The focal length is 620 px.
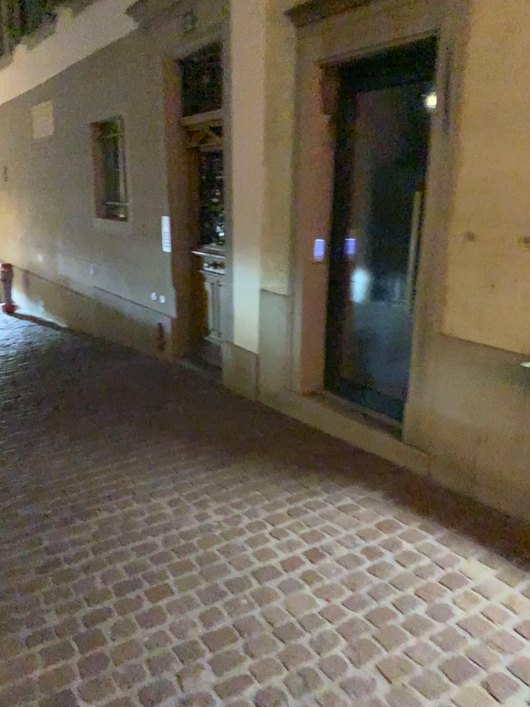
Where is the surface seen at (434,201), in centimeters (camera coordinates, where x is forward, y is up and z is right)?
(292, 72, 80)

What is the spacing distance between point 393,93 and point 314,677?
272 centimetres

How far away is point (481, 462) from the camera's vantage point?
110 inches

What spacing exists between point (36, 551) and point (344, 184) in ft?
8.16

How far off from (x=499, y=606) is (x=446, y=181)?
5.82 ft

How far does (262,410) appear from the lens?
4.20m

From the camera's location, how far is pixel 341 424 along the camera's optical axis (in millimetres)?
3673

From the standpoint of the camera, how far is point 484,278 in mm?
2675

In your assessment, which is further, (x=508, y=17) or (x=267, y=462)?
(x=267, y=462)

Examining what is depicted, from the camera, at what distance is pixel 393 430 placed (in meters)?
3.37

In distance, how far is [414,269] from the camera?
10.2ft

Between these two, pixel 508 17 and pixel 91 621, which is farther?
pixel 508 17

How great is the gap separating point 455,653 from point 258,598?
2.19 ft

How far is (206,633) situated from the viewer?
6.65ft

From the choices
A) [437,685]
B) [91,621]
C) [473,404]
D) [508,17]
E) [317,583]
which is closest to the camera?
[437,685]

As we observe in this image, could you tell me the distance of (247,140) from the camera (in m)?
4.20

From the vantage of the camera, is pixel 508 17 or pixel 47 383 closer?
pixel 508 17

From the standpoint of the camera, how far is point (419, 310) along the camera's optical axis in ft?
9.96

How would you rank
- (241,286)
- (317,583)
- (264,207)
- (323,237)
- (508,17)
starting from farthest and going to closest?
(241,286)
(264,207)
(323,237)
(508,17)
(317,583)

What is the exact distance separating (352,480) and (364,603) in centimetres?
97

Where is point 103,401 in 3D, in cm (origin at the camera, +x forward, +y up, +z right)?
(447, -34, -115)

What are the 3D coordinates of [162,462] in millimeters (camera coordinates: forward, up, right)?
(3376, -590, -554)

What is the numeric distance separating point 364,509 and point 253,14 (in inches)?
123
